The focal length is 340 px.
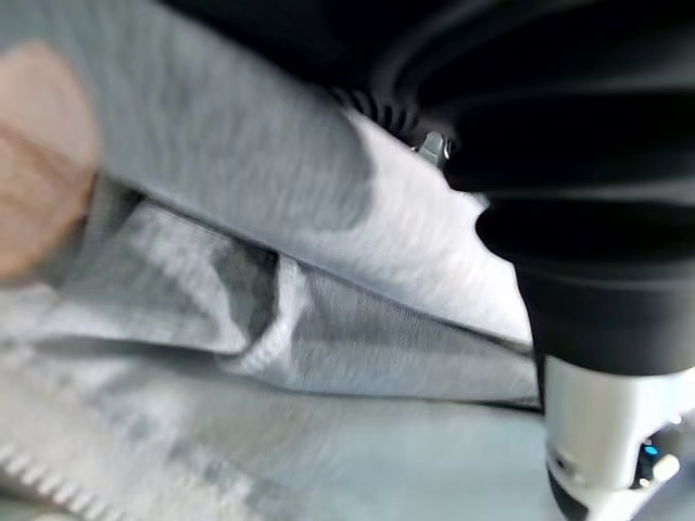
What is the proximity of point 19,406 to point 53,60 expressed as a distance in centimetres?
8.5

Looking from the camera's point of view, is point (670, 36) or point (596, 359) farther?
point (596, 359)

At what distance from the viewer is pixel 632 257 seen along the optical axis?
0.226ft

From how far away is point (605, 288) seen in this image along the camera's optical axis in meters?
0.08

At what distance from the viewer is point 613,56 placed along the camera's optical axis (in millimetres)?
65

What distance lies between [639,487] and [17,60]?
0.23 metres

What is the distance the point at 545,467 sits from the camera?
14.0cm

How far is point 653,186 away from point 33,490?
0.16 m

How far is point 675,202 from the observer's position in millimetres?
80

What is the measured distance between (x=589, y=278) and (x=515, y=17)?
59mm

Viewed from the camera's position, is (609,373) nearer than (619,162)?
No

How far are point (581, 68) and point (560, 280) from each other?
0.149 feet

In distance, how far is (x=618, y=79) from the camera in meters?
0.06

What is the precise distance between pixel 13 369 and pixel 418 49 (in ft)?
0.44

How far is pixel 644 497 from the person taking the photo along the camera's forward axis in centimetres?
13.7

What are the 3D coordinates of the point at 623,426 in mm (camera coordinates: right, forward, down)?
(81, 103, 44)

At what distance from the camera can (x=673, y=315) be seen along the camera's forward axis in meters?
0.08

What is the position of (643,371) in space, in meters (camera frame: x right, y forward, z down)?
(0.076, 0.090, 0.024)

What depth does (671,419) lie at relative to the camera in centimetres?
10.6

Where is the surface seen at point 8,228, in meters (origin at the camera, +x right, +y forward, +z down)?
(-0.101, 0.099, -0.015)

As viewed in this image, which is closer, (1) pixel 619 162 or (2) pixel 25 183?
(1) pixel 619 162
